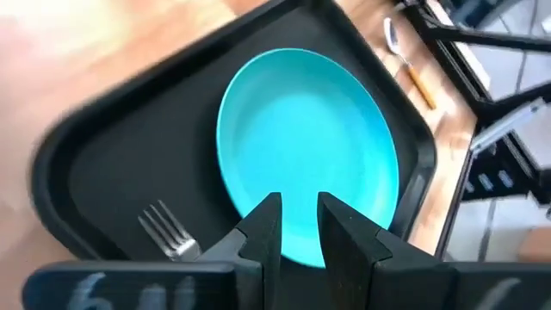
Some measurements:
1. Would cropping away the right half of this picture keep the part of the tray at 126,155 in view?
yes
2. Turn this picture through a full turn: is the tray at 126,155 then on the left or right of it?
left
